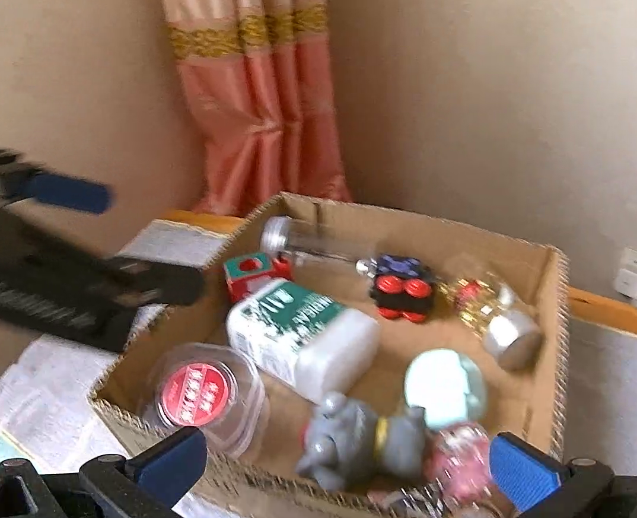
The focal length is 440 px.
Prompt: In this photo, does the spot at pixel (115, 113) lie less than 80 cm from the point the shot was taken from? (Y/N)
Response: Y

Prompt: In this photo, does the spot at pixel (220, 500) lie less than 12 cm from the point the shot was taken from? (Y/N)
Response: N

Prompt: In this photo, does the spot at pixel (433, 297) lie less than 60 cm from the point the shot was taken from? (Y/N)
Response: Y

